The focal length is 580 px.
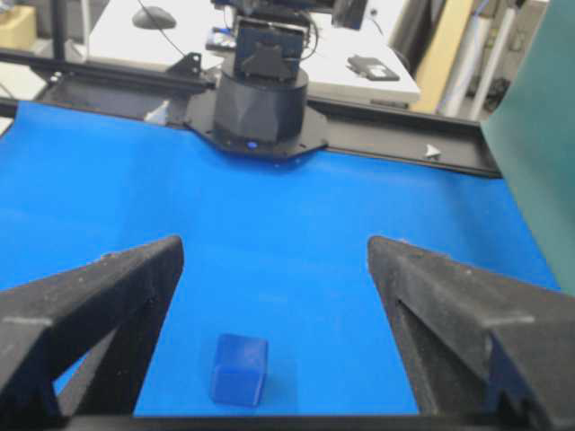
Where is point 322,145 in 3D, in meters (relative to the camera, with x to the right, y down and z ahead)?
(0.053, -0.105, 0.797)

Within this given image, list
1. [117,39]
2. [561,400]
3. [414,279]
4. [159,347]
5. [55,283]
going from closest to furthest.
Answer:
1. [561,400]
2. [55,283]
3. [414,279]
4. [159,347]
5. [117,39]

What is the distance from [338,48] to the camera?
4.275 ft

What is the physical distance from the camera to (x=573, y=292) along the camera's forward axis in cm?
63.3

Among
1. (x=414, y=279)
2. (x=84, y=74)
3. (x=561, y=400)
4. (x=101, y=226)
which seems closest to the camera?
(x=561, y=400)

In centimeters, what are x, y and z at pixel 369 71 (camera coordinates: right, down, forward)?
(17.8, -31.5, 121.5)

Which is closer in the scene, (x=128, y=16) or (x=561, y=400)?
(x=561, y=400)

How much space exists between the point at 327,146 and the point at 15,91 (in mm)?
478

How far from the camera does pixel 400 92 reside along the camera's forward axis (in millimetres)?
1176

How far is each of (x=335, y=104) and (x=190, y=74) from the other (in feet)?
0.771

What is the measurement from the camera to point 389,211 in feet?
2.382

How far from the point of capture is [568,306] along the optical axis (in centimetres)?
9.7

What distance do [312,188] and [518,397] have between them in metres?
0.652

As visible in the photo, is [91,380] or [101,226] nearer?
[91,380]

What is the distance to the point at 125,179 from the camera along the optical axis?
679 mm

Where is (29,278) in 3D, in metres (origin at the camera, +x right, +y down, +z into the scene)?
(-0.230, 0.050, 0.527)

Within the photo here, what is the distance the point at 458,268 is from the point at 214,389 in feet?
1.121

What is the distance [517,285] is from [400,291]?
33mm

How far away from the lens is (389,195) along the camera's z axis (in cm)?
75.5

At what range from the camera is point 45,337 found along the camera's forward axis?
0.087 meters

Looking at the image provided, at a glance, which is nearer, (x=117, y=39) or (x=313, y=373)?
(x=313, y=373)

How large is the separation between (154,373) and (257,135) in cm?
39.1

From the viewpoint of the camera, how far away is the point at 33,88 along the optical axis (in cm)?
88.8
